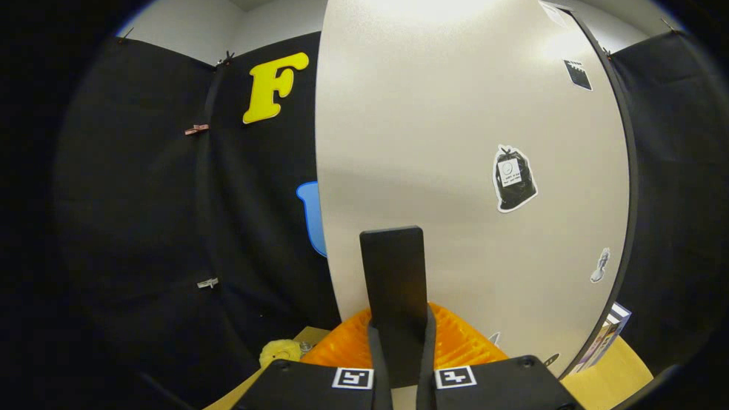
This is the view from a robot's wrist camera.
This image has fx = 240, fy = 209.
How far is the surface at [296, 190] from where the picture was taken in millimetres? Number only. 743
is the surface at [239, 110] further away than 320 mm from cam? Yes
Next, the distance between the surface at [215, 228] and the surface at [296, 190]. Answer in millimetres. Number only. 398
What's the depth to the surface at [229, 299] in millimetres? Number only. 782
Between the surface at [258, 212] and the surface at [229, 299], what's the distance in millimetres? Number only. 433
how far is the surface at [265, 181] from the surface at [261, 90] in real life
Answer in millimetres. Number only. 405
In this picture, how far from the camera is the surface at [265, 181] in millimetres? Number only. 767
